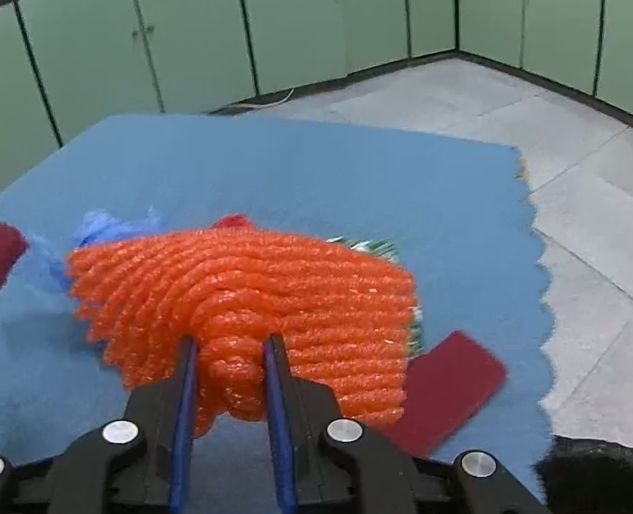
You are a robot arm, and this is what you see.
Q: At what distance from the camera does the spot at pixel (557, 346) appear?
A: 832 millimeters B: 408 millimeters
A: A: 832 millimeters
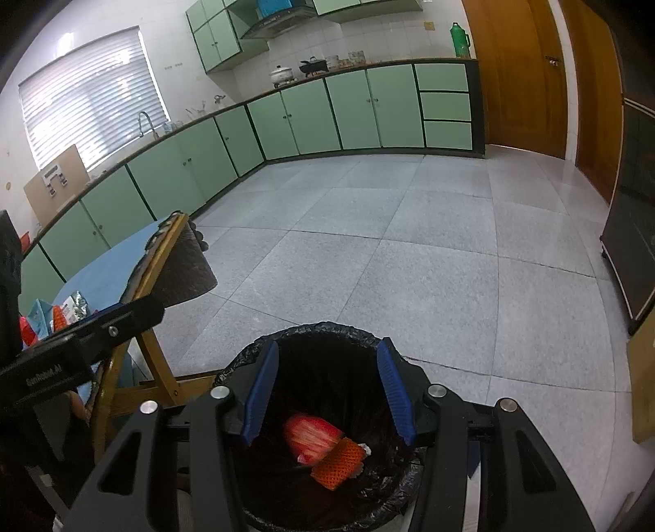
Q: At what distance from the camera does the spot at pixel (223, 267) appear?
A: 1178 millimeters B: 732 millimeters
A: A: 1178 millimeters
